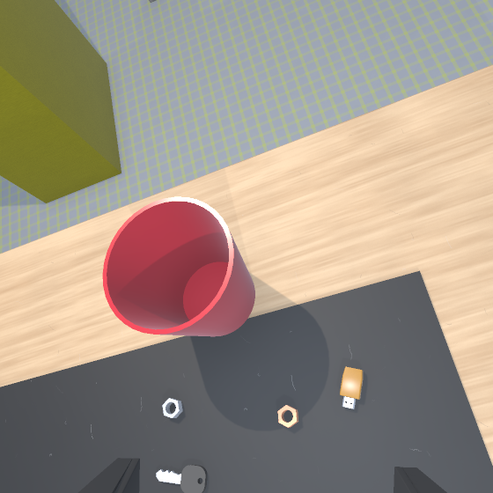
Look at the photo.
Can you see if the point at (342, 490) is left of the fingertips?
no
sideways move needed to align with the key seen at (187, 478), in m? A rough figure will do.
left by 0.05 meters
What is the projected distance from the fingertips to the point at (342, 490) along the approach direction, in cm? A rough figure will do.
17 centimeters
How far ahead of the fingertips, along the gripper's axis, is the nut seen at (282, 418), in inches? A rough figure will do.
8 inches
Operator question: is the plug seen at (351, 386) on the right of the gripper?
yes
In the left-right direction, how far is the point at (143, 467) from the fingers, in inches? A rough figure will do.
left by 3 inches
